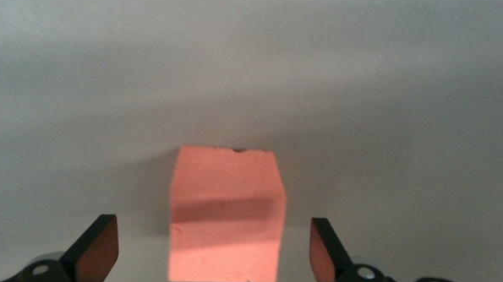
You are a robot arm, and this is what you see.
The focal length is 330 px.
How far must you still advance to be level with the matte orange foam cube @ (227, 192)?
0.006 m
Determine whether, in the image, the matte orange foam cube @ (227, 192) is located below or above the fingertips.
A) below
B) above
B
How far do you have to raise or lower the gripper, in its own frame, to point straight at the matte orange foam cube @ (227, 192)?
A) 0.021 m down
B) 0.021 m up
B
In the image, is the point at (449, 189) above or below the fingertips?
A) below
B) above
B
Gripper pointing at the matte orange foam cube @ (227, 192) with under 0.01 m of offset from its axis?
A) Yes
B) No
B
